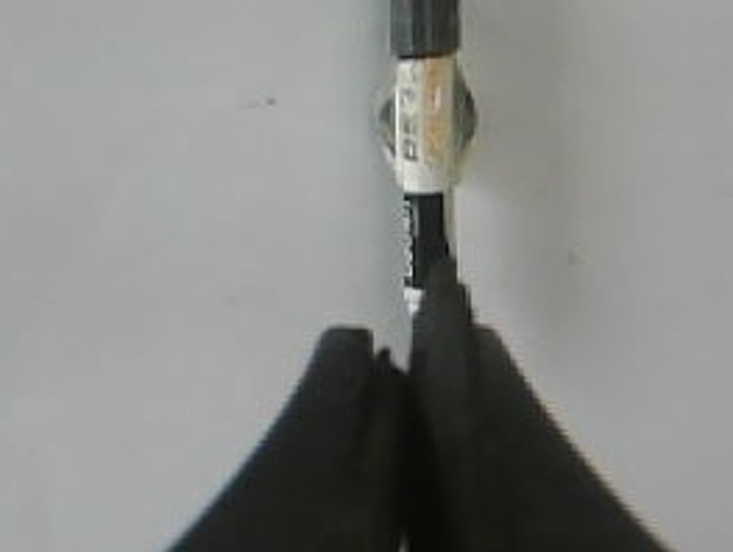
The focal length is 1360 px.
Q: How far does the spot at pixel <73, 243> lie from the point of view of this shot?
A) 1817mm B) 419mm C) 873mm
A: B) 419mm
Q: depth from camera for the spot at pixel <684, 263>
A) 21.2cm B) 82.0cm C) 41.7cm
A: C) 41.7cm
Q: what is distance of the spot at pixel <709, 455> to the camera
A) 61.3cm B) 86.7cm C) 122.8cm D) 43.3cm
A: D) 43.3cm
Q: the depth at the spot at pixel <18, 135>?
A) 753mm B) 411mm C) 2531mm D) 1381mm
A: B) 411mm
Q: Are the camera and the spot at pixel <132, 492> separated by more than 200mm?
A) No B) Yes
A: B) Yes
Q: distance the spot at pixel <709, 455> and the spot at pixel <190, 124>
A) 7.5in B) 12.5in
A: A) 7.5in
